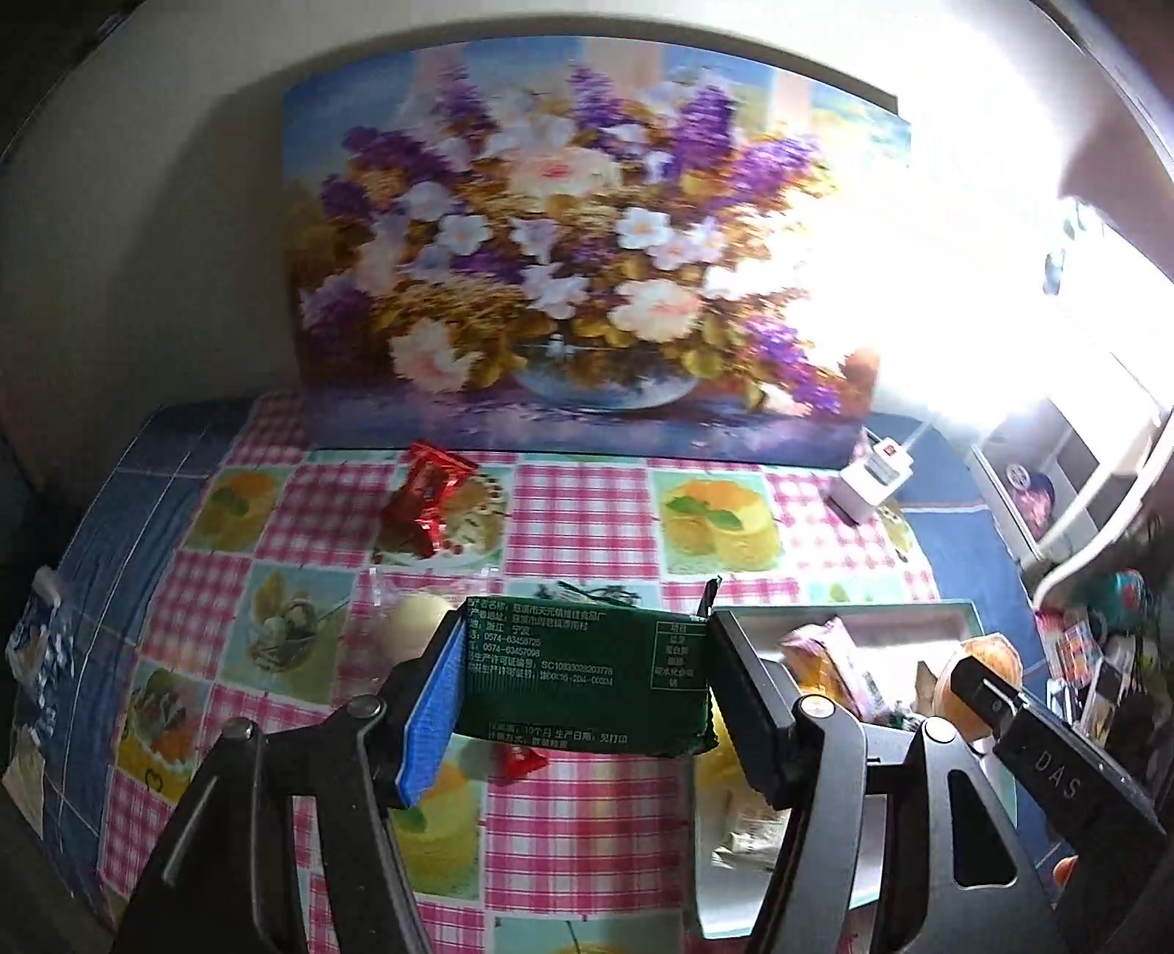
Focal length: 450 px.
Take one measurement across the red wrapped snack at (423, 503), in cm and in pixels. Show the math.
True size: about 9.3 cm
Endpoints: (403, 552), (446, 452)
Size in pixels = sqrt((446 - 403)^2 + (552 - 452)^2) = 109 px
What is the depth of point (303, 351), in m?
0.371
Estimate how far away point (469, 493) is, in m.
0.404
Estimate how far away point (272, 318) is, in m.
0.437
